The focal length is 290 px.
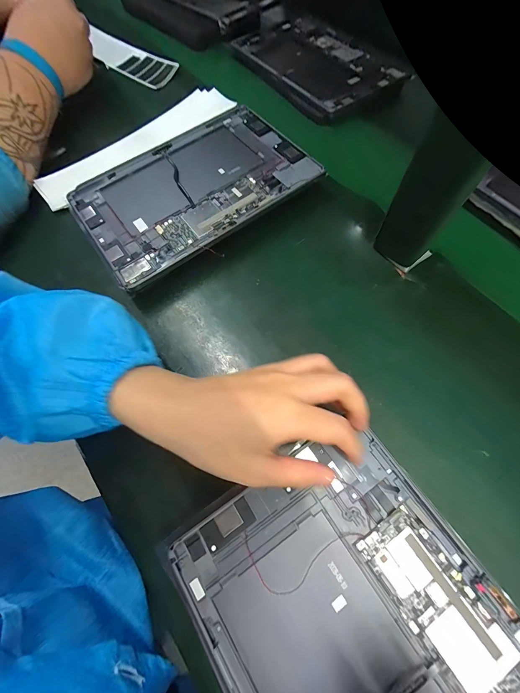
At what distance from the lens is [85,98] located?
42.3 cm

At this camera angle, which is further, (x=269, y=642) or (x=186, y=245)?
(x=186, y=245)

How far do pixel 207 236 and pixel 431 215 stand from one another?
0.703 feet

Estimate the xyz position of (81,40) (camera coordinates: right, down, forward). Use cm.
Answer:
(-31.0, -53.2, 50.0)

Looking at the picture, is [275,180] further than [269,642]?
Yes

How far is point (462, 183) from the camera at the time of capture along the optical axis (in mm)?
237

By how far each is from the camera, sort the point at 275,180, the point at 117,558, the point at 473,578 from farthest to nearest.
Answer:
1. the point at 275,180
2. the point at 117,558
3. the point at 473,578

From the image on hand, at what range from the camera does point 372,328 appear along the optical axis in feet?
0.929

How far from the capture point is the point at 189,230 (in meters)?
0.312

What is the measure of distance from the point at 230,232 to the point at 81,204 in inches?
7.24

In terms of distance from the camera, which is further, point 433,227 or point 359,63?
point 359,63

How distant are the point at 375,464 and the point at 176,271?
9.88 inches

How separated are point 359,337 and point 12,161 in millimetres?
437

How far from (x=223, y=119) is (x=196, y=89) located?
10.7 centimetres

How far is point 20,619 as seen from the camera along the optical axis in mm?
160

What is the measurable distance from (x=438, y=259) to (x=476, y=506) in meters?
0.231

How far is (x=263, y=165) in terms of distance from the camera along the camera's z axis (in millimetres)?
342

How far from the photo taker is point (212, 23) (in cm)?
49.8

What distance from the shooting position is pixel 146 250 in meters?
0.303

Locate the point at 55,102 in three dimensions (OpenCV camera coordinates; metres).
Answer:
(-0.280, -0.335, 0.394)

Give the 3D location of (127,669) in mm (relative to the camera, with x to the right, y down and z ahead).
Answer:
(-79, 193, 172)

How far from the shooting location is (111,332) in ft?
0.689

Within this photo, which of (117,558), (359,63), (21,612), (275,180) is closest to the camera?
(21,612)
